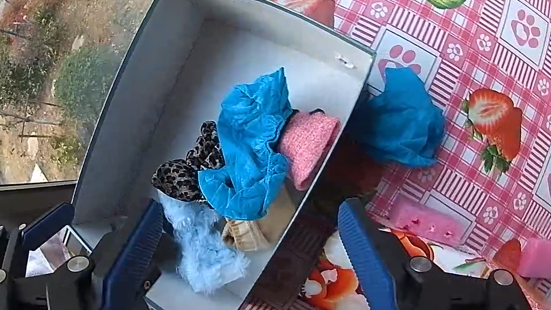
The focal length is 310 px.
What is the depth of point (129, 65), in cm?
27.5
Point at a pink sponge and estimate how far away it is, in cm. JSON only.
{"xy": [410, 216], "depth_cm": 22.8}
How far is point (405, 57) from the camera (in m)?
0.28
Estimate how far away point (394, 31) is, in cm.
28.5
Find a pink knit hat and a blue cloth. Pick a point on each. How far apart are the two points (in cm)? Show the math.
Pink knit hat: pixel (308, 135), depth: about 25.2 cm
Blue cloth: pixel (256, 111), depth: about 26.3 cm
Difference in the image plane: about 4.8 cm
Depth difference = 26.3 - 25.2 = 1.1 cm
Total distance = sqrt(difference in the image plane^2 + depth difference^2) = sqrt(4.8^2 + 1.1^2) = 4.9 cm
